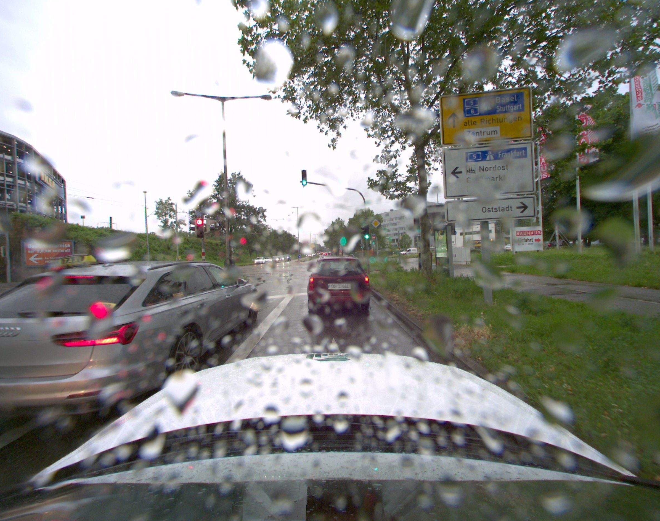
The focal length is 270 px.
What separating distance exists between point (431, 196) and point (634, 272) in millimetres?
9380

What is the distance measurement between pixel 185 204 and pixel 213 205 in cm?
603

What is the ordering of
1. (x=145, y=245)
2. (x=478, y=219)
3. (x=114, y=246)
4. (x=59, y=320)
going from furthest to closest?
1. (x=145, y=245)
2. (x=114, y=246)
3. (x=478, y=219)
4. (x=59, y=320)

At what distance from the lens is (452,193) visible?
6191 millimetres

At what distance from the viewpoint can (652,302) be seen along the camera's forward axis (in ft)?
21.0

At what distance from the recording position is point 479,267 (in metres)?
17.3

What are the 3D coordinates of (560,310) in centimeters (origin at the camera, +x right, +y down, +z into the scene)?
(454, 96, 541)

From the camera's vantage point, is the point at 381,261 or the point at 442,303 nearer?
the point at 442,303

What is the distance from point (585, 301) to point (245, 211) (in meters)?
66.5

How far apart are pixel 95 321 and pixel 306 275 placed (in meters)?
4.52

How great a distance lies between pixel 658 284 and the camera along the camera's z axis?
26.7 ft

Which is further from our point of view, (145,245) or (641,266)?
(145,245)

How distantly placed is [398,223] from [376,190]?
3.90 meters

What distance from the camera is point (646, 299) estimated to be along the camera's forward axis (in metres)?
6.67

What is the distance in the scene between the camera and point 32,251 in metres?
27.3

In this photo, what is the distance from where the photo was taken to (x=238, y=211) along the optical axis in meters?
58.2

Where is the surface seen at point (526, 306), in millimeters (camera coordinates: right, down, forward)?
(4052, 936, 5663)

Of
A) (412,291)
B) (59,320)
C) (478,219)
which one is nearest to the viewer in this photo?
(59,320)

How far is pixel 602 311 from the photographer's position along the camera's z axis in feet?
17.2

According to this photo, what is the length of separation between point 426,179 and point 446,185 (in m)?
0.46

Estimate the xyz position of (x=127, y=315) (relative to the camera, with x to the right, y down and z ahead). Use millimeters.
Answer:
(-1826, 493, 2391)

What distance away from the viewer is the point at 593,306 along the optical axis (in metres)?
5.72

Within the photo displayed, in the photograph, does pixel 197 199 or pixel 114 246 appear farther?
pixel 197 199
